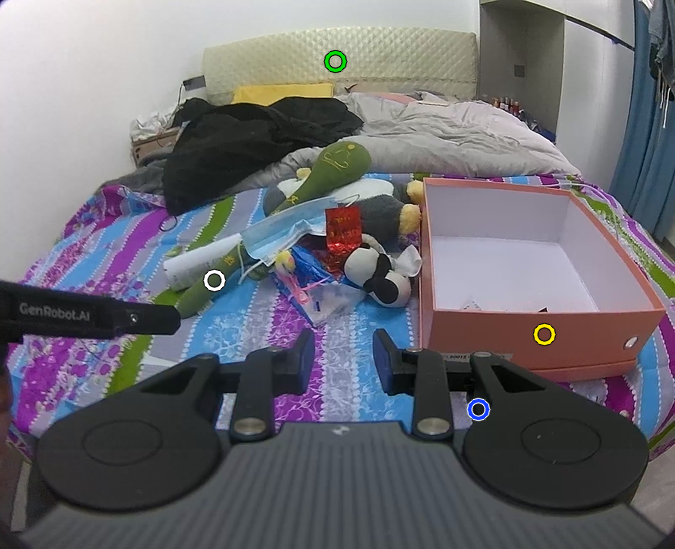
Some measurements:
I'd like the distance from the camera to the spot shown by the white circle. It's roughly 18.4 inches from the lens.
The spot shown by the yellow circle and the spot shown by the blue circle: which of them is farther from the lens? The spot shown by the yellow circle lies farther out.
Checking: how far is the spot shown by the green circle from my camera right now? The spot shown by the green circle sits about 66.7 inches away.
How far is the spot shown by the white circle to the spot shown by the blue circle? Roughly 18.2 inches in a straight line.
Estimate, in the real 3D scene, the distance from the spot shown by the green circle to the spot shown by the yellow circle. About 77.7 inches.
